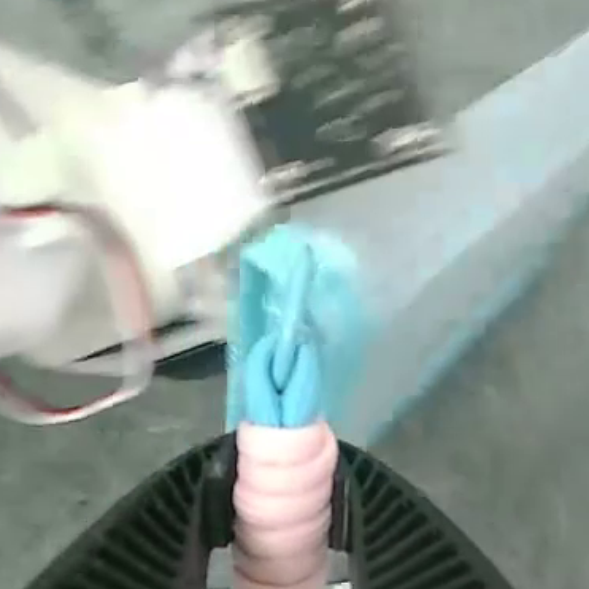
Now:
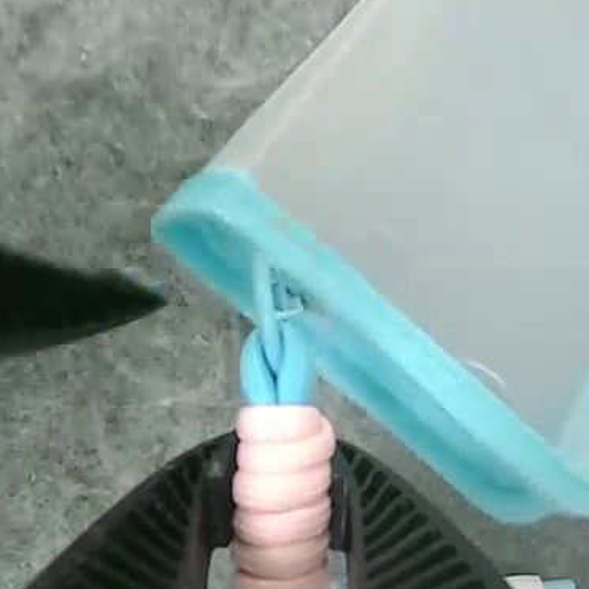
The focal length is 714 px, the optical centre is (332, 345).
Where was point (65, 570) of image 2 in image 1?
on the gripper
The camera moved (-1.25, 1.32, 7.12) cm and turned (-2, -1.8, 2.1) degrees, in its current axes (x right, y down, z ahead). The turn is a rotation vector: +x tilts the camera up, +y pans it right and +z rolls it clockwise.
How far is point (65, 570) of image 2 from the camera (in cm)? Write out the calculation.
Match in image 1: it moves with the camera, so can't triangulate
Depth by eye ≈ 9.2 cm
